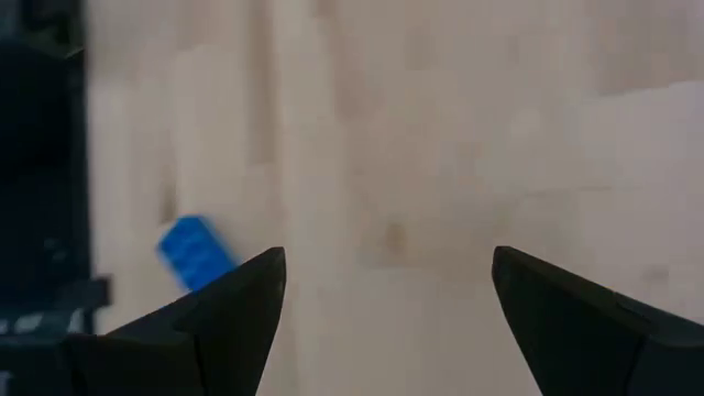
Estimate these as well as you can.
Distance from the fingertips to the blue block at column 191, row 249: 18 cm.
